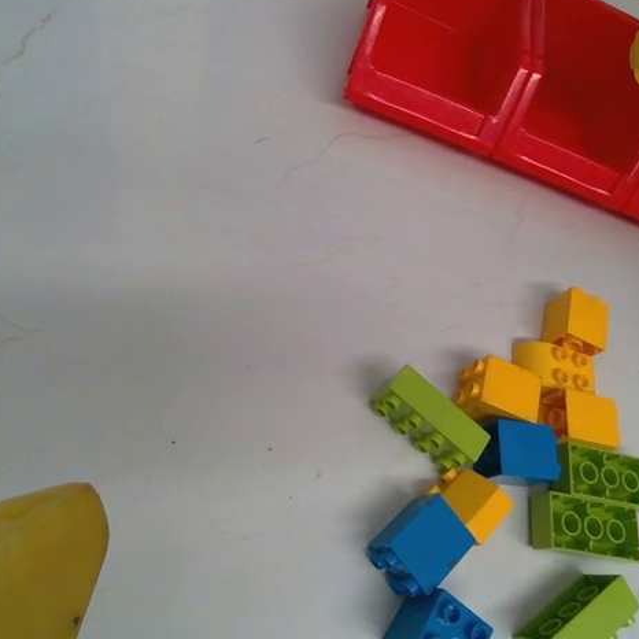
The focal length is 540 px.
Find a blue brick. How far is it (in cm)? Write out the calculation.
Location: (423, 543)
Opposite edges: (388, 580), (455, 513)
Size in the image = sqrt((455 - 388)^2 + (580 - 513)^2) = 95 px
Physical size ≈ 5.0 cm
Depth = focal length * physical size / size in the image = 540 * 5.0 / 95 = 28.4 cm
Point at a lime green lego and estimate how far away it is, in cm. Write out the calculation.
Location: (416, 409)
Opposite edges: (387, 383), (474, 460)
Size in the image = sqrt((474 - 387)^2 + (460 - 383)^2) = 116 px
Physical size ≈ 6.4 cm
Depth = focal length * physical size / size in the image = 540 * 6.4 / 116 = 29.8 cm
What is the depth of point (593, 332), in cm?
36.6
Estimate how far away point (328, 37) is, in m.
0.445
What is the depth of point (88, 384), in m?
0.274
